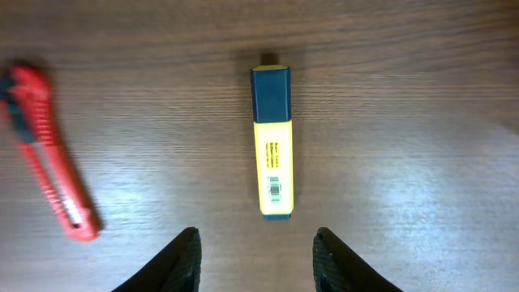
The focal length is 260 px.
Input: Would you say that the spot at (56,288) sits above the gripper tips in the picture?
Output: No
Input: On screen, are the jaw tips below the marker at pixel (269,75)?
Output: Yes
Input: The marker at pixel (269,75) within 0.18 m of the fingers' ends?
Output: Yes
